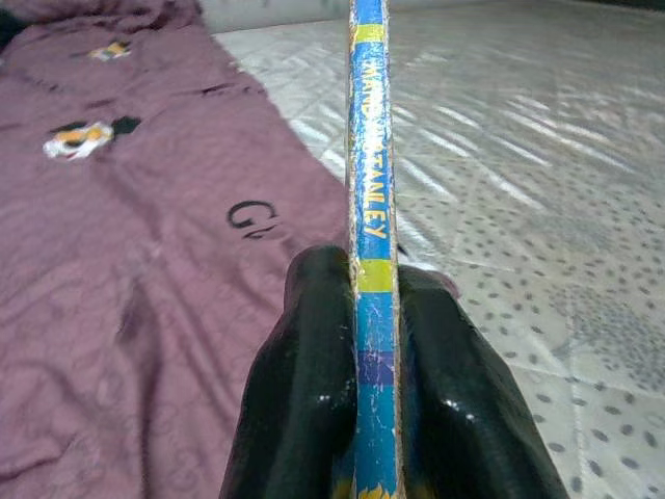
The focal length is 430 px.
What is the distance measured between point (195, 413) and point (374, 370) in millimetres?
160

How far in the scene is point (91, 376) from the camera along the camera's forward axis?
0.239 m

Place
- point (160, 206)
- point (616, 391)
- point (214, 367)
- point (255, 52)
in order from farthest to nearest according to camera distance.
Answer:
point (255, 52)
point (160, 206)
point (616, 391)
point (214, 367)

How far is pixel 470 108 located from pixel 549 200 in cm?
27.4

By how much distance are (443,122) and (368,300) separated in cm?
60.2

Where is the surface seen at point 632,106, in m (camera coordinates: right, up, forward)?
(0.465, 0.222, 0.648)

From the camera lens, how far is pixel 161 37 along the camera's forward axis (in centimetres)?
97.3

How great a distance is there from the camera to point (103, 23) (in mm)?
1002

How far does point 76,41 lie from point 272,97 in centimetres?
54.7

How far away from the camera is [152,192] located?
425 millimetres

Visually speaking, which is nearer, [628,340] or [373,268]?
[373,268]

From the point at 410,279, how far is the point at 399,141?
520 millimetres

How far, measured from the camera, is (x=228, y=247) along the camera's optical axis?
0.326 metres

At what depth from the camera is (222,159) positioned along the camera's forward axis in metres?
0.473

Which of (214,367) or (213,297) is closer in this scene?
(214,367)

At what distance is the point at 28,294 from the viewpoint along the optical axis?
0.314 meters

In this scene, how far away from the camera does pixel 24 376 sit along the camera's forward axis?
0.820ft

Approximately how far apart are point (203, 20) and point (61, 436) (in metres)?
1.221

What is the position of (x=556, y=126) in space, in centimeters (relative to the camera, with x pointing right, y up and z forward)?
(31.9, 17.6, 59.6)

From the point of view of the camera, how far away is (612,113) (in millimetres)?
627

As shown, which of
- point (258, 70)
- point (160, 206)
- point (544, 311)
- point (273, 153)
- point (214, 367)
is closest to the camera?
point (214, 367)

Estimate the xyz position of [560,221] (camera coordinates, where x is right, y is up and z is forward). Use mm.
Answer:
(225, 27, 413)

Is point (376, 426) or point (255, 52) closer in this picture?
point (376, 426)
